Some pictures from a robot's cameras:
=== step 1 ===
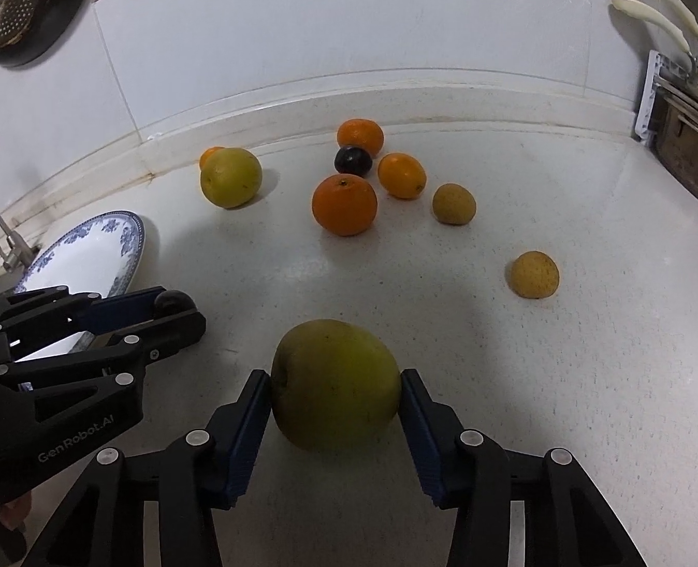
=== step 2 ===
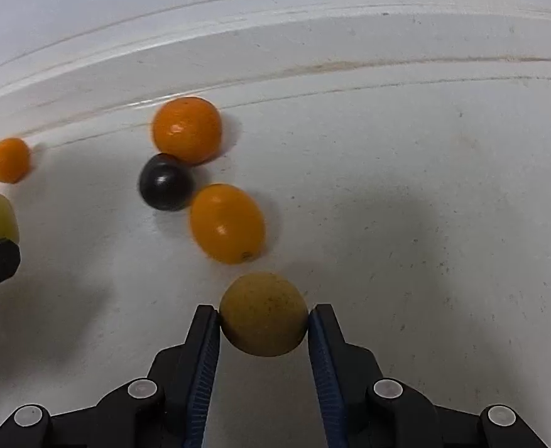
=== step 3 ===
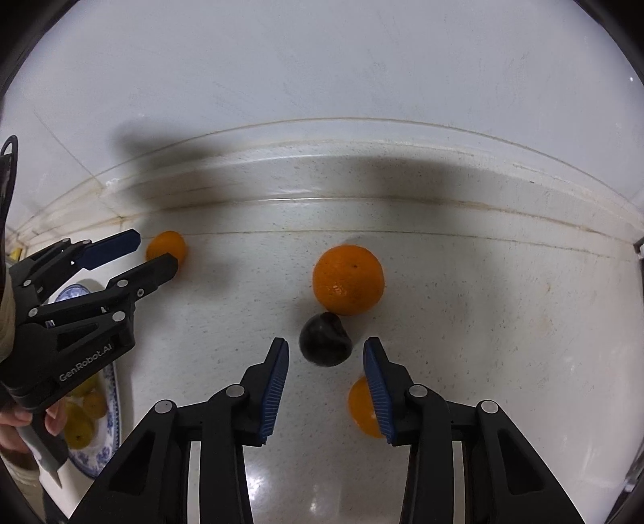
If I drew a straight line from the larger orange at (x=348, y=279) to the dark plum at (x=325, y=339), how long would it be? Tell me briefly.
It's about 3.3 centimetres.
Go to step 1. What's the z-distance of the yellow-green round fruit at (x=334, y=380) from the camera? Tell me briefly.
Approximately 9.1 centimetres.
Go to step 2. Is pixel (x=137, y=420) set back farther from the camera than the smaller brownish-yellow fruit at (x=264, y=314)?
No.
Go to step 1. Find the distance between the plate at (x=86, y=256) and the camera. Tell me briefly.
About 22.6 centimetres from the camera.
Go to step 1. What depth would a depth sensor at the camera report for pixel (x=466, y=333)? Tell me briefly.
That's 14.9 centimetres.
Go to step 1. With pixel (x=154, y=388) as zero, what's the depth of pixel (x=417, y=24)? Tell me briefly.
Pixel (x=417, y=24) is 10.4 centimetres farther back.
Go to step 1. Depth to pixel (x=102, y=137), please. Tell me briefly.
I'd estimate 27.6 centimetres.
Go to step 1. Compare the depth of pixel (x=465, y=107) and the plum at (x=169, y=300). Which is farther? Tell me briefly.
Pixel (x=465, y=107) is more distant.
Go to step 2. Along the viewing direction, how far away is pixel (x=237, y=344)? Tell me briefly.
Somewhere near 11.9 centimetres.
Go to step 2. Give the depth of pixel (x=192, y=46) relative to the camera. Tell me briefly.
Depth: 24.1 centimetres.
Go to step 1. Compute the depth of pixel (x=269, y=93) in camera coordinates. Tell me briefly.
I'd say 29.1 centimetres.
